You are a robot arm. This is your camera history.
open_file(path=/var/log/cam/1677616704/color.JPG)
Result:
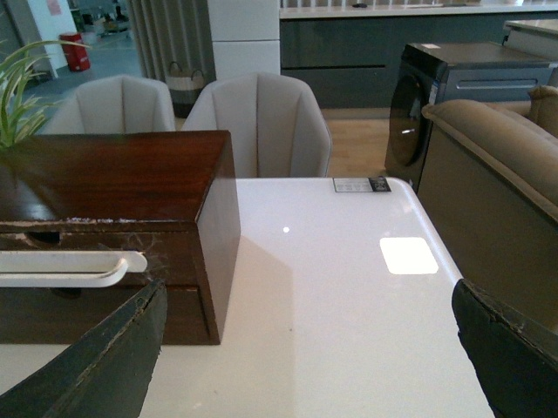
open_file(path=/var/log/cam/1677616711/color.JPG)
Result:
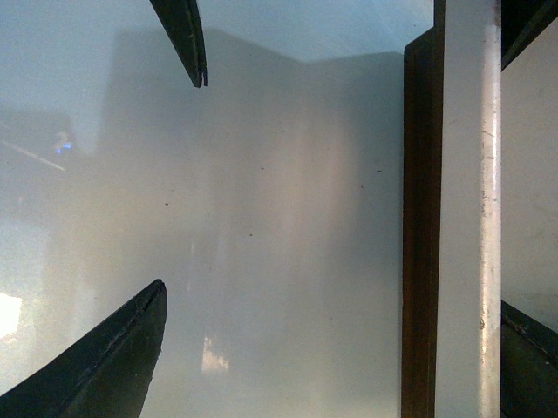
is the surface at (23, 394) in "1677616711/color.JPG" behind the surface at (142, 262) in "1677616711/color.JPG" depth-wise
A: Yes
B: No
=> B
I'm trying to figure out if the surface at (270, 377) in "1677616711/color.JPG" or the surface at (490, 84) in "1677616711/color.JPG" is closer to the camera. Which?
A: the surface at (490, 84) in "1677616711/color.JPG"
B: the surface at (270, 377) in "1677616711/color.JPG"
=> A
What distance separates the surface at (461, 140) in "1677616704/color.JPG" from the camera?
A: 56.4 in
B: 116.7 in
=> A
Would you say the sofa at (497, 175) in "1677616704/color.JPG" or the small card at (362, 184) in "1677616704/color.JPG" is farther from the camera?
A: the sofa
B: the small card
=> A
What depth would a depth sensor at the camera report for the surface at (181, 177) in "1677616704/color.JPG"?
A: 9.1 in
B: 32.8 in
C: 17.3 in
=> C
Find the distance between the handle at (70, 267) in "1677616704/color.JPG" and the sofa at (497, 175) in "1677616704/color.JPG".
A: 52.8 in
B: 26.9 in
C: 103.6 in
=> A
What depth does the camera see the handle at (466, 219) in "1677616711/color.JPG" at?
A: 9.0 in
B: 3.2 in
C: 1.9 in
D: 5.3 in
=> B
